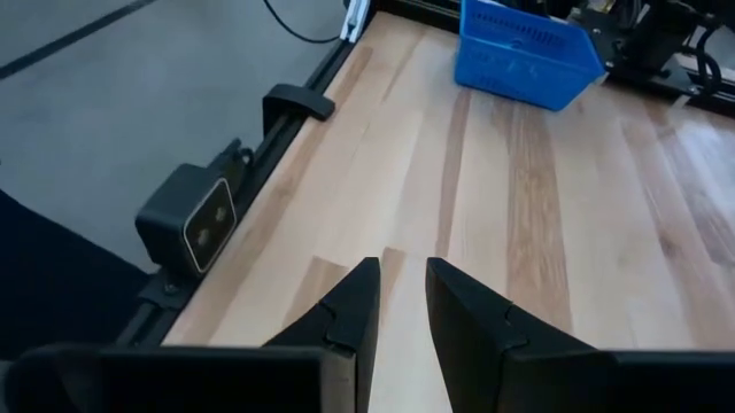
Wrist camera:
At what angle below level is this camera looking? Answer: 49 degrees.
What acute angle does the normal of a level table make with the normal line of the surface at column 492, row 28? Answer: 84 degrees.
